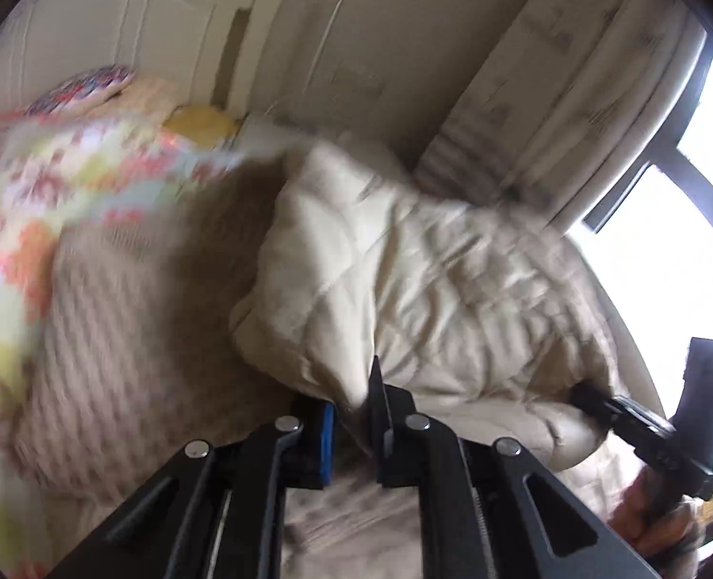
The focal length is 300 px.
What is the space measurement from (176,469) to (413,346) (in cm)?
13.0

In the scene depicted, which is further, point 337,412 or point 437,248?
point 437,248

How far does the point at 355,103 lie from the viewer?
898mm

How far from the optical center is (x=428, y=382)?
15.1cm

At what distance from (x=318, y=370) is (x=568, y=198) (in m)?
0.666

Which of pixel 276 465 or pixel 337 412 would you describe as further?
pixel 337 412

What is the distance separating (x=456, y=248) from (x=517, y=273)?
54mm

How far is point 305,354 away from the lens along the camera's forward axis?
9.4 centimetres

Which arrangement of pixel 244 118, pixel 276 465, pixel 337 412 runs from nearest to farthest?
pixel 276 465
pixel 337 412
pixel 244 118

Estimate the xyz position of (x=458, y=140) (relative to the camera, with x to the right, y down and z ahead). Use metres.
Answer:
(0.310, -0.450, 0.777)

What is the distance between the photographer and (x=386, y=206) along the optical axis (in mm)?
204

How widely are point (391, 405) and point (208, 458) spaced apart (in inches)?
2.19

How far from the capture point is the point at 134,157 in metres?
0.223

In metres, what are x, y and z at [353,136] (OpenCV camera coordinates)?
(-0.008, -0.519, 0.910)

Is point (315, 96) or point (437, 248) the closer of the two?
point (437, 248)

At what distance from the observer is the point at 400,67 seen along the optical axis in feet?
2.665

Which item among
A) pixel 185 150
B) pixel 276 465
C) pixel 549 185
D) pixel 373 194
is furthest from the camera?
pixel 549 185

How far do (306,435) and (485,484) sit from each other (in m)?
0.051

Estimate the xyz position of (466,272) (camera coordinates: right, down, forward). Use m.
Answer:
(0.077, -0.012, 0.195)

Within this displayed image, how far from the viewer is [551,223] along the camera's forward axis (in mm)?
549

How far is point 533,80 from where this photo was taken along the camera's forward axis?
0.579 m

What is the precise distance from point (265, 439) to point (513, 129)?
928 millimetres

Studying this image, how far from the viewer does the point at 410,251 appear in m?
0.193
